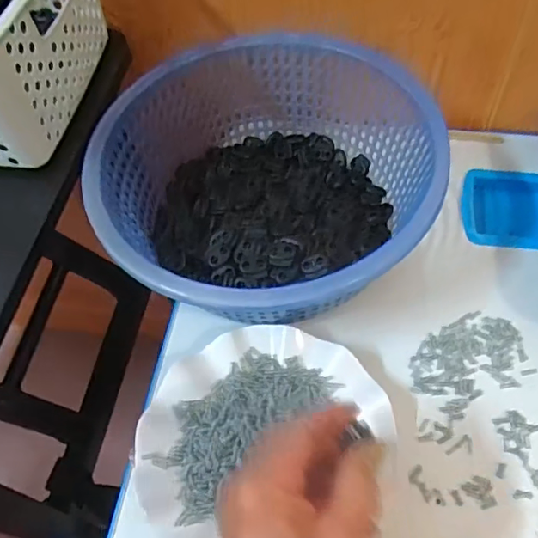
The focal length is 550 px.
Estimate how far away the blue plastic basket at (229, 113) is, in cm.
46.3
